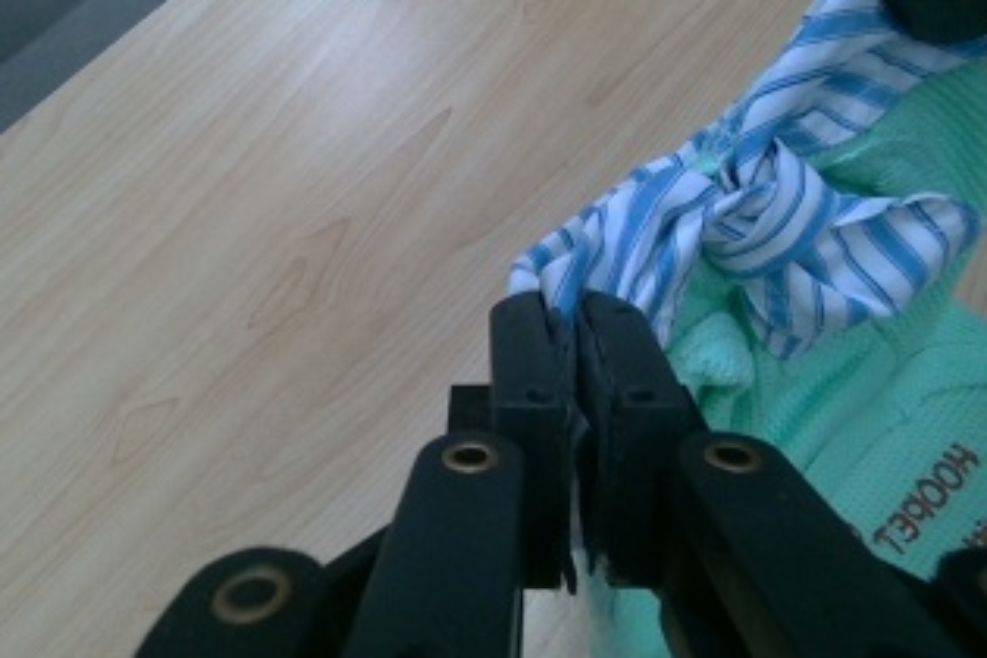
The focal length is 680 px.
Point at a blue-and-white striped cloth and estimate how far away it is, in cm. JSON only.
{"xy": [828, 255], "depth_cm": 11.2}
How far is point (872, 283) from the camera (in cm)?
11.0
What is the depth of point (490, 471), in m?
0.068
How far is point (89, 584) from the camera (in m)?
0.233
